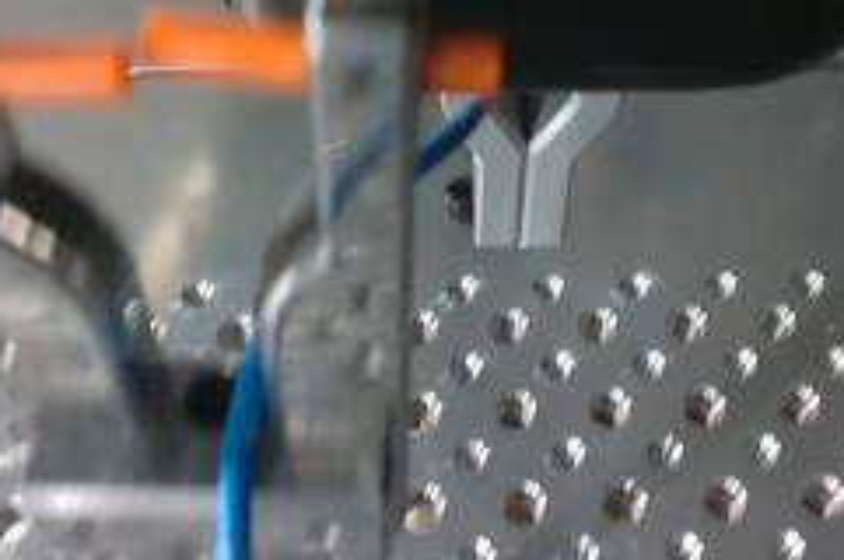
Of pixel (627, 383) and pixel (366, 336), pixel (366, 336) is higher.
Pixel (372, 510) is 12 cm above the work surface.
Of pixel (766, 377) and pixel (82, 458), pixel (766, 377) is lower.
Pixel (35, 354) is 14 cm above the work surface.
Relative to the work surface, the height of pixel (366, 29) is 17 cm.
